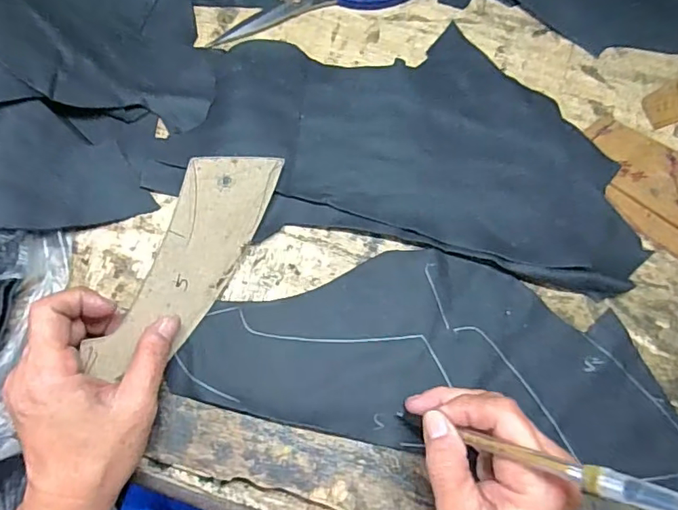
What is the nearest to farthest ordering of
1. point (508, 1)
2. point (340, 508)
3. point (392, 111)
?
point (340, 508)
point (392, 111)
point (508, 1)

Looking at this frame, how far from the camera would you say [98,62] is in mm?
354

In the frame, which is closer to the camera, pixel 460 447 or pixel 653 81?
pixel 460 447

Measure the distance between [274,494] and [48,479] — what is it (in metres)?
0.125

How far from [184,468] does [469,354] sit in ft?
0.604

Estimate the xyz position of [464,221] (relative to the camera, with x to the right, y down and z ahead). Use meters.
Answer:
(0.083, -0.022, 0.348)

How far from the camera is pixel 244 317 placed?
326 millimetres

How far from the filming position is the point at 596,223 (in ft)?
1.177

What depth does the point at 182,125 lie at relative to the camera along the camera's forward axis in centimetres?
36.3

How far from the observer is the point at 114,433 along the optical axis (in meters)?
0.254

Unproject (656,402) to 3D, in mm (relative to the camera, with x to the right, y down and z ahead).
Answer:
(194, 90, 329)

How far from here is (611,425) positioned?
32.0 centimetres

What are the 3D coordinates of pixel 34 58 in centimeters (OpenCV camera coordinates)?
(-20.1, -13.0, 32.9)

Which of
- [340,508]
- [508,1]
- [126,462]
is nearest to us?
[126,462]

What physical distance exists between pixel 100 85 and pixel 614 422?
15.63 inches

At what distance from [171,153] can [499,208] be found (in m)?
0.230

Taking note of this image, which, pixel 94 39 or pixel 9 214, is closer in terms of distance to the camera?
pixel 9 214

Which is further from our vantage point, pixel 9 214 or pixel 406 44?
pixel 406 44

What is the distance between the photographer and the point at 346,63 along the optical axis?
398mm

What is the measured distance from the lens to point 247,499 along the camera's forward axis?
0.307m

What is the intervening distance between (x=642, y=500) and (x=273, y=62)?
1.121 ft

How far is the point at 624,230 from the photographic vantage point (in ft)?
1.202

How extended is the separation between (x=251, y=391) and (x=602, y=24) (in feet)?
1.296
